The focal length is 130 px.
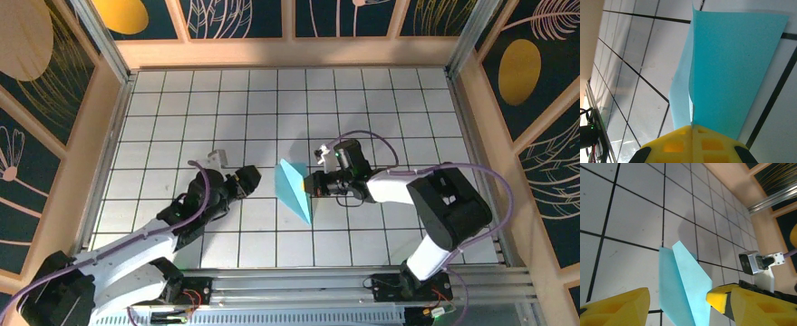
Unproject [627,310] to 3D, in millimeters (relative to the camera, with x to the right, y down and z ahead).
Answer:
(-29, 31, 63)

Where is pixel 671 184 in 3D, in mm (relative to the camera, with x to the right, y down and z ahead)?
(-41, -151, 335)

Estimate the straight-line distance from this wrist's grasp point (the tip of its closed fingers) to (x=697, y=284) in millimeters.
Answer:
156

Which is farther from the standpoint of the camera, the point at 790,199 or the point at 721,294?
the point at 790,199

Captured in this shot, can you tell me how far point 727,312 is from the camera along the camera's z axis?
0.713ft

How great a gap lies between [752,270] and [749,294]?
178 mm

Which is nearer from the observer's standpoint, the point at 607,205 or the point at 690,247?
the point at 607,205

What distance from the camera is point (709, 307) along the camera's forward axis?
0.792 ft

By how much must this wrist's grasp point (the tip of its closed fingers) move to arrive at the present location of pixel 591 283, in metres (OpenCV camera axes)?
(-0.117, 0.012, 0.066)

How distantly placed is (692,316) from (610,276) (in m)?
0.163

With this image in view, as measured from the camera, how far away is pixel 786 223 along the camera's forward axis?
0.704 m

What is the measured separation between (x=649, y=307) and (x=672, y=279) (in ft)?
0.205

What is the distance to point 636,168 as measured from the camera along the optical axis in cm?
26.8

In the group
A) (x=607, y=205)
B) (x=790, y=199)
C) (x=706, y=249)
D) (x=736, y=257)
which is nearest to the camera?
(x=607, y=205)

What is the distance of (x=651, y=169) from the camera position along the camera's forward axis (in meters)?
0.299

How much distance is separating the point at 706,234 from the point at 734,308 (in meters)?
0.299

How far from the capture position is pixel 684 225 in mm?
320

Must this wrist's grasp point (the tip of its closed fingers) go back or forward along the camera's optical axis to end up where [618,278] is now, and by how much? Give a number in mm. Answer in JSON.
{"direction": "forward", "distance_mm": 89}

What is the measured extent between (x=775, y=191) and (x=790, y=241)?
285 millimetres

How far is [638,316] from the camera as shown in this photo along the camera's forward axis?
7.5 cm

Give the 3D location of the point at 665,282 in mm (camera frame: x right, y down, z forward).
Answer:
(-38, 66, 234)

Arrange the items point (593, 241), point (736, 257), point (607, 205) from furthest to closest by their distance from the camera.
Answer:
point (736, 257), point (607, 205), point (593, 241)

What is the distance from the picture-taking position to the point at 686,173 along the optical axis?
0.406 m

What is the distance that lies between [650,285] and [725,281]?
233 mm

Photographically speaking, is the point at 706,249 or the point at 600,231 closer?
the point at 600,231

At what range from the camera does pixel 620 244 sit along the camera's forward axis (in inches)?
7.84

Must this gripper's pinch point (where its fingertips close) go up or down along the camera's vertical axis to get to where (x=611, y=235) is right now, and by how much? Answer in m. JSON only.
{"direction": "up", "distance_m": 0.048}
